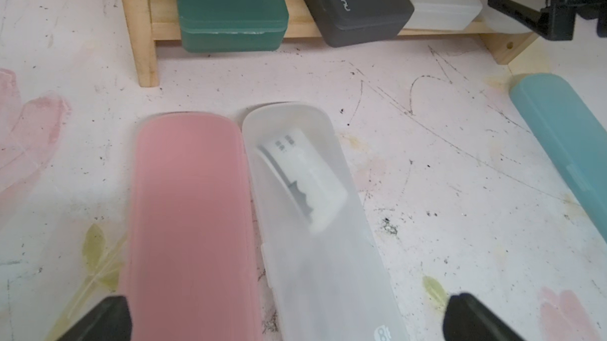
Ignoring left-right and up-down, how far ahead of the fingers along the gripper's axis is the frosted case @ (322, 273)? It's 10.2 cm.
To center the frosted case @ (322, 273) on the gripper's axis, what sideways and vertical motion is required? Move the gripper 2.4 cm right and 10.4 cm down.
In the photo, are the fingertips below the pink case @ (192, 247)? Yes.
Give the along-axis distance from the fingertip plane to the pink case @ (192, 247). Still 9.1 cm.
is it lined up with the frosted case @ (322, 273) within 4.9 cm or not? No.
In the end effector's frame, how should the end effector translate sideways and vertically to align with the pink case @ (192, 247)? In the gripper's own frame, pointing the fingers straight at the pink case @ (192, 247) calls for a shift of 5.9 cm left and 6.9 cm down.
